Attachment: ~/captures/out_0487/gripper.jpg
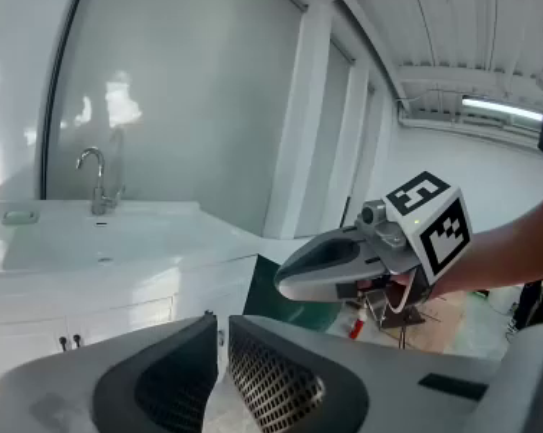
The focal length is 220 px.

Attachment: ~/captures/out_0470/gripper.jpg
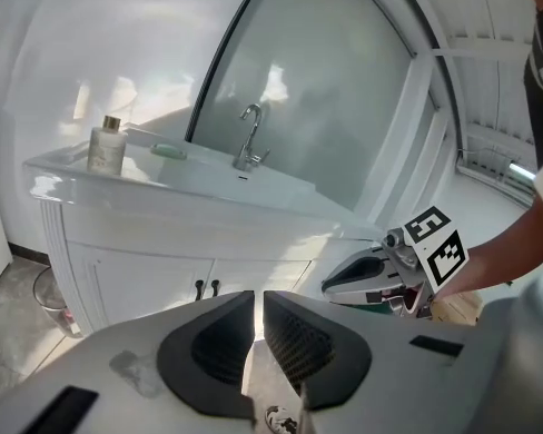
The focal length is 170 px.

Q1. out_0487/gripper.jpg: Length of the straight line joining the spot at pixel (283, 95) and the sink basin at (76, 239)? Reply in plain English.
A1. Roughly 1.632 m.

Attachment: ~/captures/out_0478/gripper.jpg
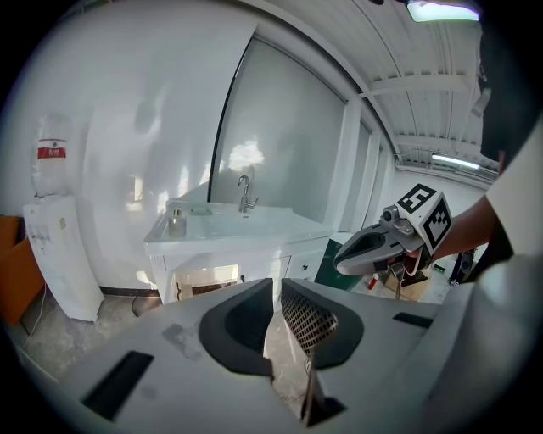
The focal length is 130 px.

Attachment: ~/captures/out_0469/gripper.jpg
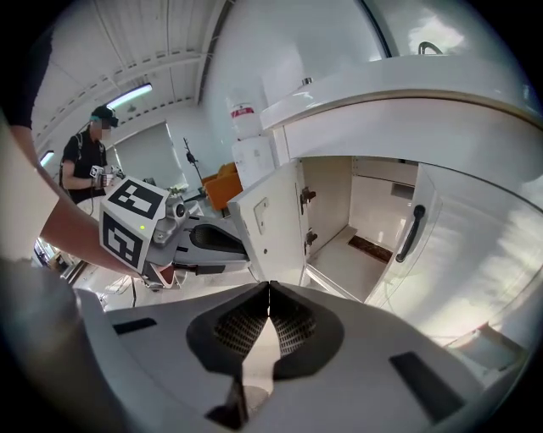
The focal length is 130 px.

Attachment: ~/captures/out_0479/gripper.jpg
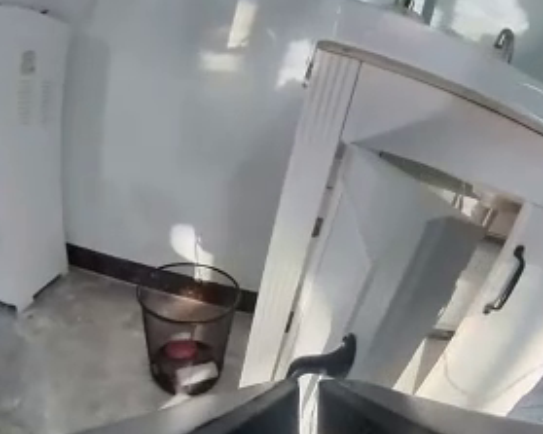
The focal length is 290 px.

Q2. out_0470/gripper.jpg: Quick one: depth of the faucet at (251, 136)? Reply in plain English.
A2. That's 0.642 m.

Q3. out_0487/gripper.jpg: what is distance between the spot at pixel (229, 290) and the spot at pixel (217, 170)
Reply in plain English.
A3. I'd say 0.800 m.

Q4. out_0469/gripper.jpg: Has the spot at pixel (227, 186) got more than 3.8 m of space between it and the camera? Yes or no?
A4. No.

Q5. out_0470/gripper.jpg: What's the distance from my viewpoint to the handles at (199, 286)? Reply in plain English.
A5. The camera is 0.347 m from the handles at (199, 286).

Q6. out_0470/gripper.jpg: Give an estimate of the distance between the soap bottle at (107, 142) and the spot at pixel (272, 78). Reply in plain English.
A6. Approximately 0.849 m.

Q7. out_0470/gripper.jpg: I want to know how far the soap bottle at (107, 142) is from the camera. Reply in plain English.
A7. That's 0.186 m.

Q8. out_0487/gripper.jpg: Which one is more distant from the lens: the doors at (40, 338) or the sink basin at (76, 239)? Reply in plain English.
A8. The sink basin is the more distant one.

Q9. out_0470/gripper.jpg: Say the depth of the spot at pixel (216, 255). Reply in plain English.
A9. Estimated at 0.331 m.

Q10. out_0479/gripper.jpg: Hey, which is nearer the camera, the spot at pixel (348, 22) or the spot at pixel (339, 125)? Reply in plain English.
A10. That would be the spot at pixel (348, 22).

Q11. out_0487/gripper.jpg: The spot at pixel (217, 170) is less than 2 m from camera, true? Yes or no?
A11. Yes.

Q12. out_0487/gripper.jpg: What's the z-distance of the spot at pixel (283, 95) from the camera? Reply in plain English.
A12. It's roughly 1.572 m from the lens.

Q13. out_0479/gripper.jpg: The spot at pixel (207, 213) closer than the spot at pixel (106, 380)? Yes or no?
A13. No.

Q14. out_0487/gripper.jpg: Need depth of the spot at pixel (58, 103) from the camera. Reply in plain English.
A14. About 0.549 m from the camera.

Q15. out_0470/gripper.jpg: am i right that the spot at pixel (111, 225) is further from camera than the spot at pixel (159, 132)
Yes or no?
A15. No.

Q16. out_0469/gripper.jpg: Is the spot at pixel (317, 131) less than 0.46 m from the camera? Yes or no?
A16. Yes.

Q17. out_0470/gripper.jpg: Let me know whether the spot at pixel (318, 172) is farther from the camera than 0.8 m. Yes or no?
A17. Yes.

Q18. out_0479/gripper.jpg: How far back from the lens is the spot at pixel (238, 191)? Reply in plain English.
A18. It's about 0.859 m away.

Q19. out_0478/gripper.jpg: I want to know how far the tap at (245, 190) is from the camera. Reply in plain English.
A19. Roughly 0.876 m.

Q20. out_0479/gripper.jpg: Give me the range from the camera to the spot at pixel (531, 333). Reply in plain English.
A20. Close to 0.399 m.

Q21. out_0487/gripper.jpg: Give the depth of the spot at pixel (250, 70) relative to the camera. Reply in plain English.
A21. The depth is 1.259 m.

